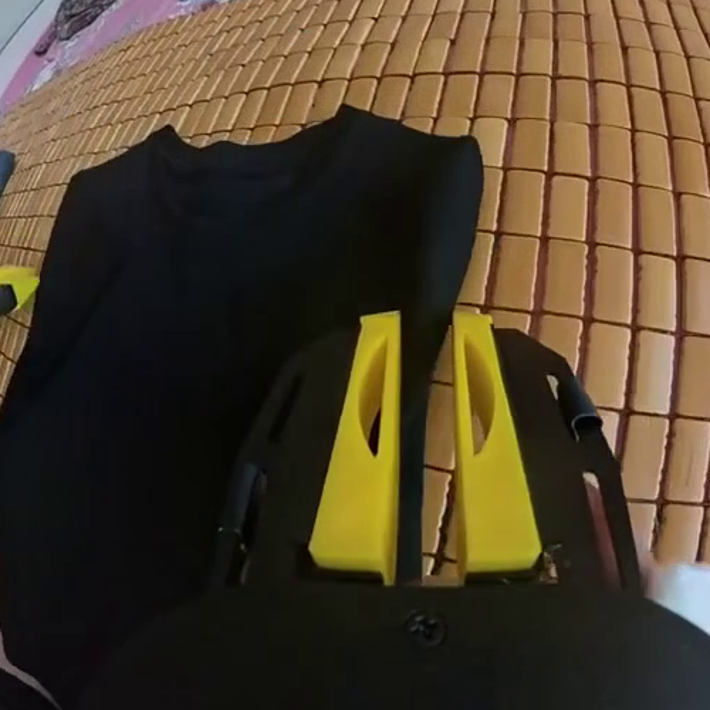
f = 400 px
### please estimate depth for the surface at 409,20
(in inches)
Roughly 9.9 in

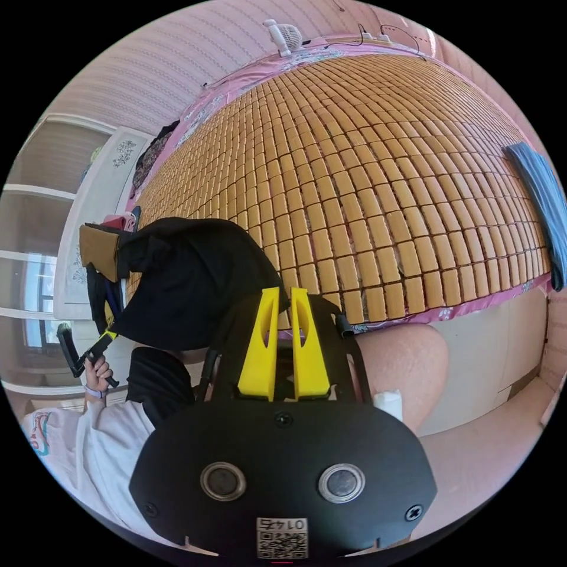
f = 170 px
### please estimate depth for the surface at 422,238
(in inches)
Roughly 5.9 in

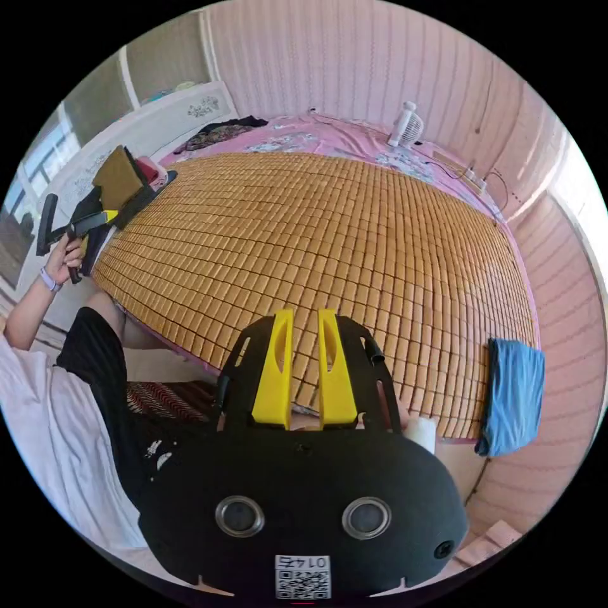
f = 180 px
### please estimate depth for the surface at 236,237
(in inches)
Roughly 15.9 in

